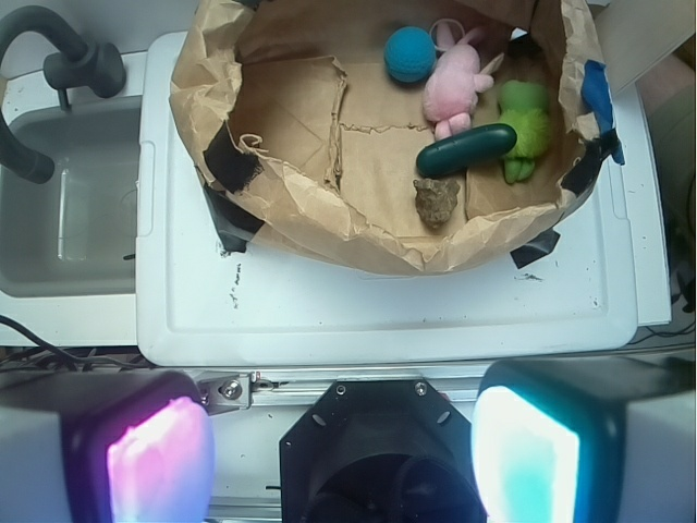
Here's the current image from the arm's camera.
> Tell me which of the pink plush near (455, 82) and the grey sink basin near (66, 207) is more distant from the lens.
The grey sink basin.
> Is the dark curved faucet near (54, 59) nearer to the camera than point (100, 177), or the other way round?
The dark curved faucet near (54, 59) is closer to the camera.
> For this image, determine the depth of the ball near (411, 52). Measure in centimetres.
It's roughly 26.5 cm from the lens.
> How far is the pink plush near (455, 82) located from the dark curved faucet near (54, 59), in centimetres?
~33.5 cm
